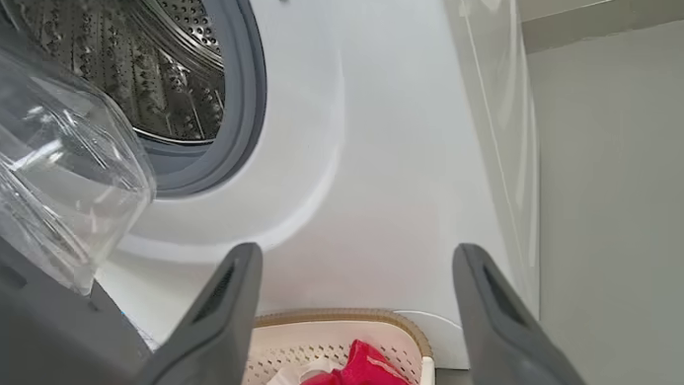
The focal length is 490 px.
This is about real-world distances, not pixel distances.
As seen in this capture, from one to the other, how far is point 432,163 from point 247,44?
162mm

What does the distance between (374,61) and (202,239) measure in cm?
30.9

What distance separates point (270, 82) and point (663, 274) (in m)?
0.50

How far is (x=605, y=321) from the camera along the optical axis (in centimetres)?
53.8

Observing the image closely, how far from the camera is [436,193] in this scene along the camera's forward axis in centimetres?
37.2

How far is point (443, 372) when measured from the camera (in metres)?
0.56

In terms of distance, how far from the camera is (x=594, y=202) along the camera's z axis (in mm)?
672

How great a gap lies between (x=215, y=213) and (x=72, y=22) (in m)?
0.36

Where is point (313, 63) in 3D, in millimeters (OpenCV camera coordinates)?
(-20, -93, 346)

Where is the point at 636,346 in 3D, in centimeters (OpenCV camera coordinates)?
(30.9, 16.3, 50.2)

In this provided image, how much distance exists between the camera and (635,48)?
2.988 feet

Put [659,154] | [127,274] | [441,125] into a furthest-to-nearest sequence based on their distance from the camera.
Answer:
[659,154] → [127,274] → [441,125]

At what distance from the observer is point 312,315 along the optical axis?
20.42 inches

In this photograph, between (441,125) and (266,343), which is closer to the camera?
(441,125)

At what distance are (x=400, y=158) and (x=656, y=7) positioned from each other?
0.87 m

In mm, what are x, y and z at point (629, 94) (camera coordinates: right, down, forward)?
(497, -169, 818)

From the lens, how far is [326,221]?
1.399 ft

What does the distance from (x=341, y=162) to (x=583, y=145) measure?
553 millimetres

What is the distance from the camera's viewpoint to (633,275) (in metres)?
0.57

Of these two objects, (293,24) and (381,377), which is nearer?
(293,24)

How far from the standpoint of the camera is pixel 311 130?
38.8 centimetres

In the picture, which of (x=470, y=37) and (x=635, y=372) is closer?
(x=470, y=37)

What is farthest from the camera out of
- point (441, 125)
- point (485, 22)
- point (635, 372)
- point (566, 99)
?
point (566, 99)
